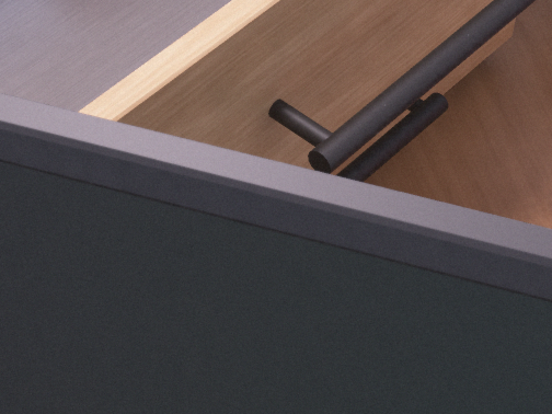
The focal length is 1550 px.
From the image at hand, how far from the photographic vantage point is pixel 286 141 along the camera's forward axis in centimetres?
60.4

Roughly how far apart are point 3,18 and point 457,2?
7.86 inches

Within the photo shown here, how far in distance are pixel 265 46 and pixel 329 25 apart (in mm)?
40

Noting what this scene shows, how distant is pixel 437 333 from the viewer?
270 millimetres

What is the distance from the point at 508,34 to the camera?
2.875ft

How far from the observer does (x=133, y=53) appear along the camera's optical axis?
67.5cm

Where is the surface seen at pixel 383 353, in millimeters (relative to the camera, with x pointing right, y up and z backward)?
(19, -26, -278)

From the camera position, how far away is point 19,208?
0.278 meters

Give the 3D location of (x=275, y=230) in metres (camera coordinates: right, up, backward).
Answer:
(0.000, -0.004, -0.262)

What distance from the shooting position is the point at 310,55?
58.0 centimetres

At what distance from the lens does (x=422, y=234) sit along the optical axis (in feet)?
0.828

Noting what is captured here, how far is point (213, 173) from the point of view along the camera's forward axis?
0.258 m

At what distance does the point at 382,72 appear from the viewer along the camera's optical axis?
2.099ft

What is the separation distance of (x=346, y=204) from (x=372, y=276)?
0.051 feet

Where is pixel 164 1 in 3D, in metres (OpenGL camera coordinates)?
(-0.050, 0.093, -0.697)
